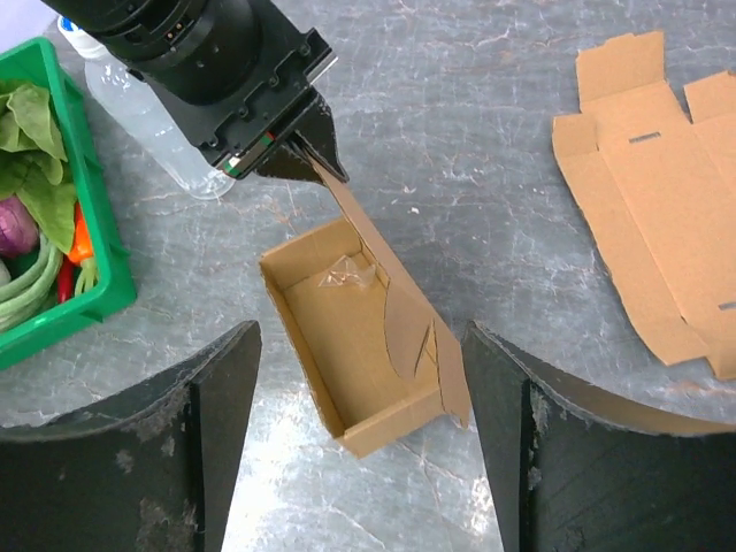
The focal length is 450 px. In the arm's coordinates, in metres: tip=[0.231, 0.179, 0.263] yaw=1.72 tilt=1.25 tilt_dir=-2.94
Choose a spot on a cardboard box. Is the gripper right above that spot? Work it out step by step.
Cardboard box: pixel (363, 396)
Where the gripper would land: (406, 397)
Offset right in the image ~ -0.035 m
Offset up in the image ~ 0.003 m
Image right, in the arm's axes = (cos(yaw), sin(yaw)) = (cos(1.72), sin(1.72)) = (-0.149, 0.989)
Image up, in the arm's axes = (-sin(yaw), cos(yaw)) = (-0.989, -0.149)
Move = offset right * image right + offset up * image up = -0.035 * (-0.149, 0.989) + 0.003 * (-0.989, -0.149) = (0.002, -0.035) m
Target = tip + move = (0.231, 0.179) + (0.002, -0.035) = (0.233, 0.144) m
Length of the move = sqrt(0.002**2 + (-0.035)**2) = 0.035 m
Lined up (within 0.02 m)? 0.035 >= 0.02, so no
